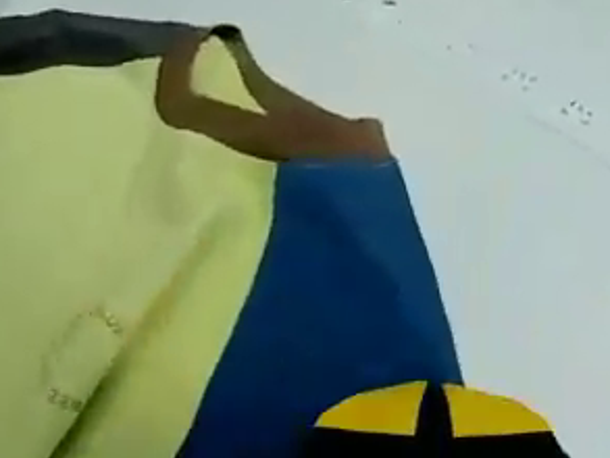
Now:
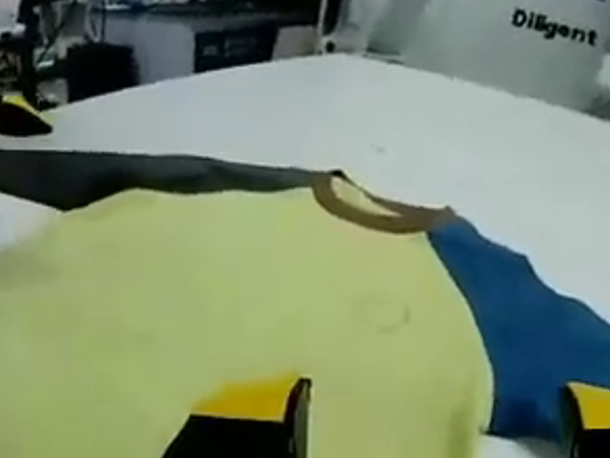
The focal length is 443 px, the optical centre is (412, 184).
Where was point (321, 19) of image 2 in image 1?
out of view
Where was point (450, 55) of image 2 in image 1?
out of view
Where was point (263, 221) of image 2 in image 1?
[53, 124]
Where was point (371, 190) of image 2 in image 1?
[269, 64]
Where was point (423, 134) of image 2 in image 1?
out of view
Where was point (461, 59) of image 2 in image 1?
out of view
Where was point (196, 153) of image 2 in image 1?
[79, 5]
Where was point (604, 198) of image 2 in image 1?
out of view
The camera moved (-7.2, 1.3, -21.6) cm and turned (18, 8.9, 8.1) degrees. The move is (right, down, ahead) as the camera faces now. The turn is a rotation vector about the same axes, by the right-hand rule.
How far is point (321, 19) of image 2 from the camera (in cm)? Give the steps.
Match in image 1: out of view, so can't triangulate
Depth by eye ≈ 259.0 cm
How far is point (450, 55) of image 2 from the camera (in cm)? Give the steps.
Match in image 1: out of view, so can't triangulate
Depth by eye ≈ 274.5 cm
